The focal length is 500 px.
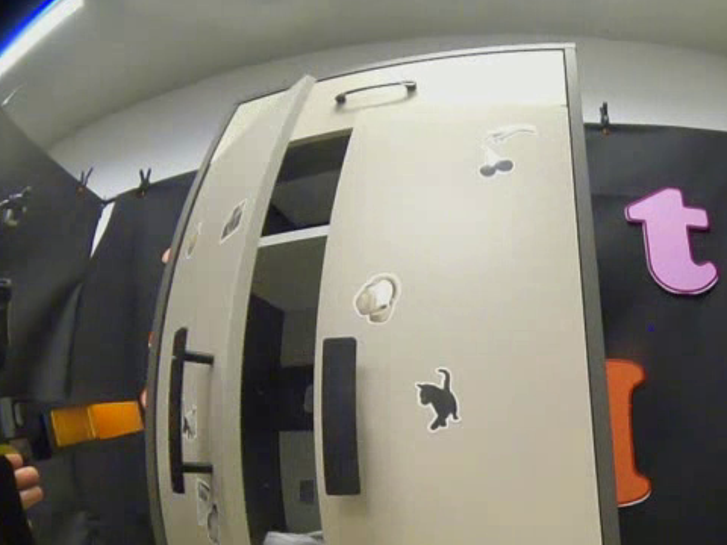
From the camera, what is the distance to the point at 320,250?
665mm

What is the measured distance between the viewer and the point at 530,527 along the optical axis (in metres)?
0.352

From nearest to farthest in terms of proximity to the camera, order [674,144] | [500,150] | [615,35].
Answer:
1. [500,150]
2. [674,144]
3. [615,35]

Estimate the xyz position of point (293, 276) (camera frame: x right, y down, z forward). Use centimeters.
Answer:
(-10.9, 0.3, 74.6)

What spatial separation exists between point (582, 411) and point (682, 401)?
531mm

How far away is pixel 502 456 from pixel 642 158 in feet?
3.274

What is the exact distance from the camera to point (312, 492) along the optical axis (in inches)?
29.68

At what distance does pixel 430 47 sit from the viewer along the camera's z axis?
2085 millimetres

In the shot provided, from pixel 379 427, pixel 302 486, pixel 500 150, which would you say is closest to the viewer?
pixel 379 427

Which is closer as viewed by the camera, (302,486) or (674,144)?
(302,486)

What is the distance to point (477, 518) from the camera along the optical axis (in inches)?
14.59

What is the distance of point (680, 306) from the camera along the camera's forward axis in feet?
2.664

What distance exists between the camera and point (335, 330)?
496mm

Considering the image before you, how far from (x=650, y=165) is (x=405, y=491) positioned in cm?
103.8

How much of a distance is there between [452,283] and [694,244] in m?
0.721

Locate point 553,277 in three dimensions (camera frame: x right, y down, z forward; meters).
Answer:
(0.185, 0.004, 0.452)

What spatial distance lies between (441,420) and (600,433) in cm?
14.9

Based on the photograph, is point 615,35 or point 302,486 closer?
point 302,486

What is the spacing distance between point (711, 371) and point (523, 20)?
79.02 inches

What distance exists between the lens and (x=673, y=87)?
1619 millimetres

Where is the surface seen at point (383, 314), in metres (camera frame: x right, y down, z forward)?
(0.021, 0.047, 0.488)

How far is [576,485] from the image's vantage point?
0.356 meters
